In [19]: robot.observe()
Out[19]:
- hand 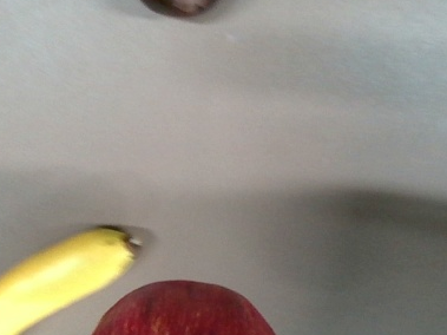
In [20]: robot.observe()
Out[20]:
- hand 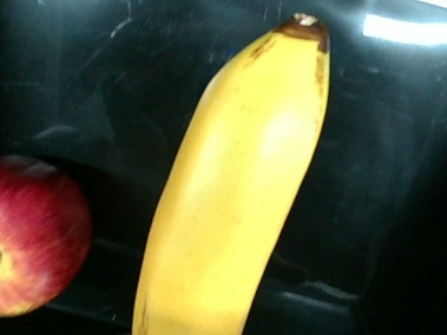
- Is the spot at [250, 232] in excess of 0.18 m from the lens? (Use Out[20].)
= no
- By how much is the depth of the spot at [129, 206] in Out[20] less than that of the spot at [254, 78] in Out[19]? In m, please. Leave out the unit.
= 0.044
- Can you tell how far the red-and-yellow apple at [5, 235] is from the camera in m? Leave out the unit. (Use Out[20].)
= 0.183
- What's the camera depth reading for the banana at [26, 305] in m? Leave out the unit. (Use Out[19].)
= 0.279
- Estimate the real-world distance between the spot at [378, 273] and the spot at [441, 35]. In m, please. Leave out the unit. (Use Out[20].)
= 0.125
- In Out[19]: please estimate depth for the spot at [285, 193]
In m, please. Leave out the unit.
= 0.313
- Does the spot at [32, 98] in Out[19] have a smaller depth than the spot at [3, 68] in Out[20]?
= no
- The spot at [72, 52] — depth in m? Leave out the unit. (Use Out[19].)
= 0.278
